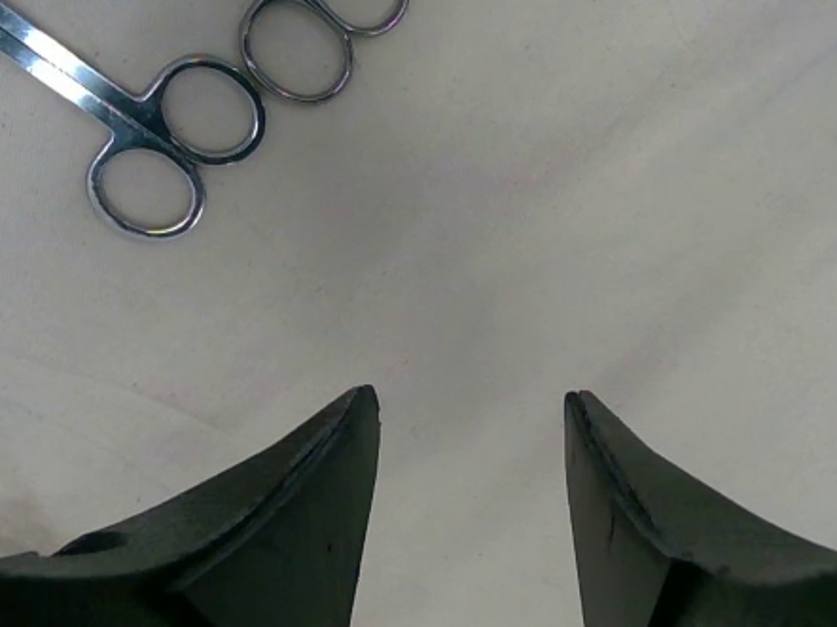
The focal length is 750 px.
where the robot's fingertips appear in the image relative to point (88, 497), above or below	Above.
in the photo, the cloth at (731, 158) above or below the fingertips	Above.
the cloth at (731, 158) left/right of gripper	Right.
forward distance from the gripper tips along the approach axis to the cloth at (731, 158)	11 cm.
